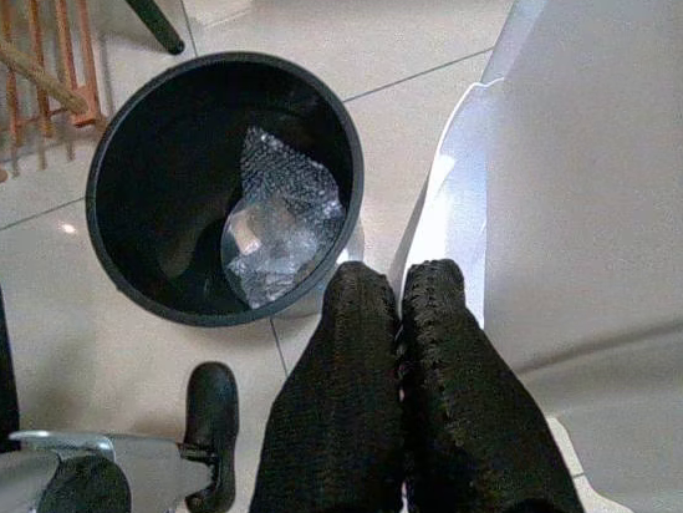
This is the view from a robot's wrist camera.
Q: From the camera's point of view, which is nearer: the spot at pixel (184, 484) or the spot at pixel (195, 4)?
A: the spot at pixel (184, 484)
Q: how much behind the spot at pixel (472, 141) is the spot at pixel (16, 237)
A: 609 millimeters
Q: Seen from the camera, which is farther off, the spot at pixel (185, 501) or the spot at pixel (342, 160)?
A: the spot at pixel (185, 501)
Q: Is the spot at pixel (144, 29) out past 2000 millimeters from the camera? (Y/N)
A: N
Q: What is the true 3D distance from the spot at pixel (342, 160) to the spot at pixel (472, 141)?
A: 358 millimeters
